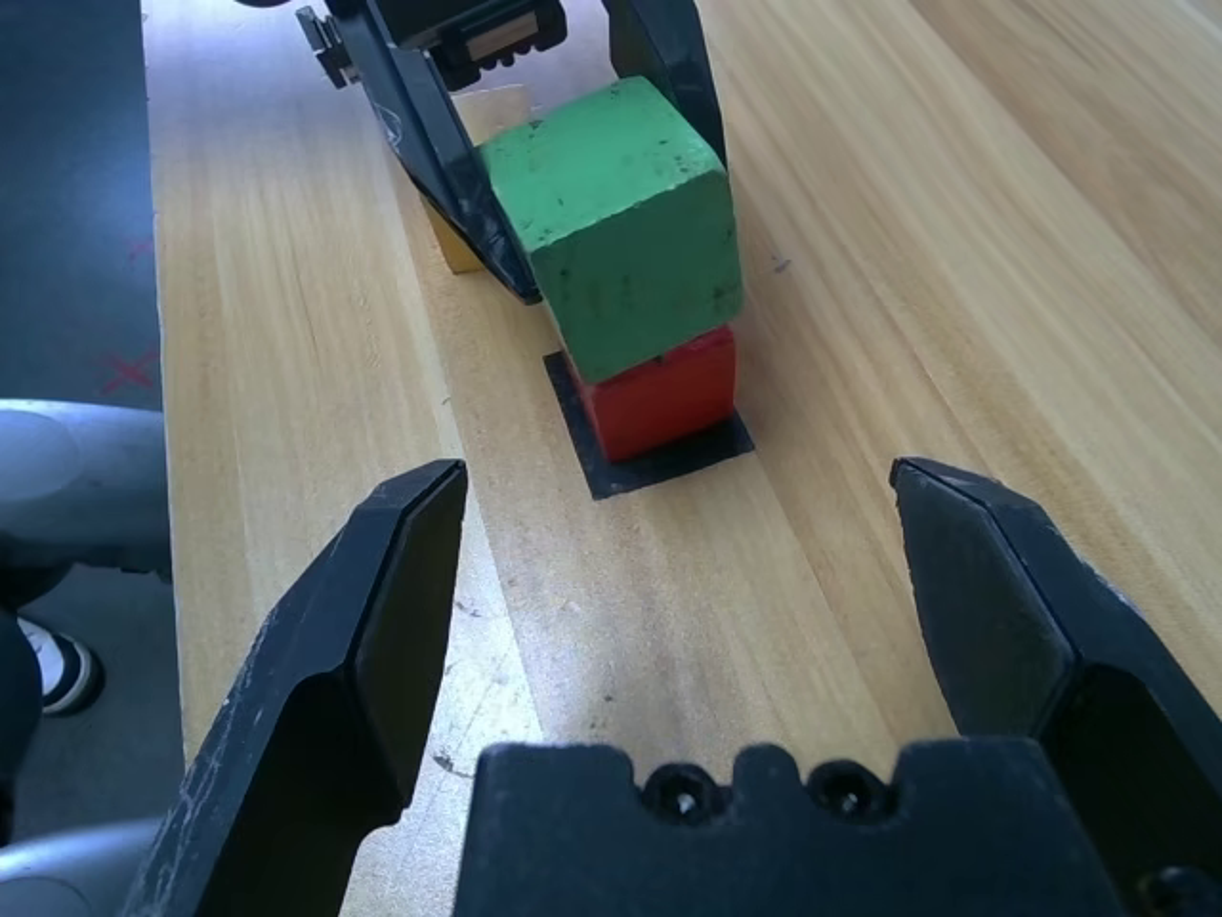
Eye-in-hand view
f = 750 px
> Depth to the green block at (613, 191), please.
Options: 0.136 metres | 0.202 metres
0.136 metres
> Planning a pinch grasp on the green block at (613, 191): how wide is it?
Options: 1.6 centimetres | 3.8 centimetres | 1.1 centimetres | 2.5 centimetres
3.8 centimetres
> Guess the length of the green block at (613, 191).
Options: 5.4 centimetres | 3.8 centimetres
5.4 centimetres
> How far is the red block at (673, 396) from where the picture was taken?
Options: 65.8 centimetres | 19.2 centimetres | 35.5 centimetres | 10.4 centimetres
19.2 centimetres
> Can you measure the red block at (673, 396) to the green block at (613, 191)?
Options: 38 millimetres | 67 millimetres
67 millimetres
